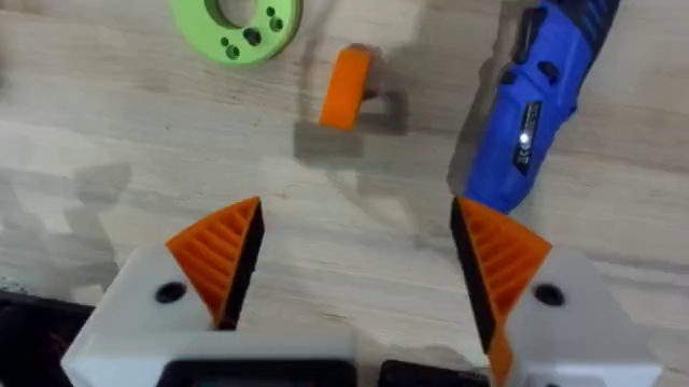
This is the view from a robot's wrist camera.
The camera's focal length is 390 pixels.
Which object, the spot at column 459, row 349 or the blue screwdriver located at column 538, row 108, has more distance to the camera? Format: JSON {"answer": "spot at column 459, row 349"}
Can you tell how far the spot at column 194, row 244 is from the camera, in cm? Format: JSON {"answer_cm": 17}
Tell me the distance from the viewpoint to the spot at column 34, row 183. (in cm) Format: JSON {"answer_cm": 37}
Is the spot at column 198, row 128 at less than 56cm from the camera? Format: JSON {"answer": true}
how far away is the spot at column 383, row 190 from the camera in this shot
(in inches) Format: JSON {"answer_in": 13}
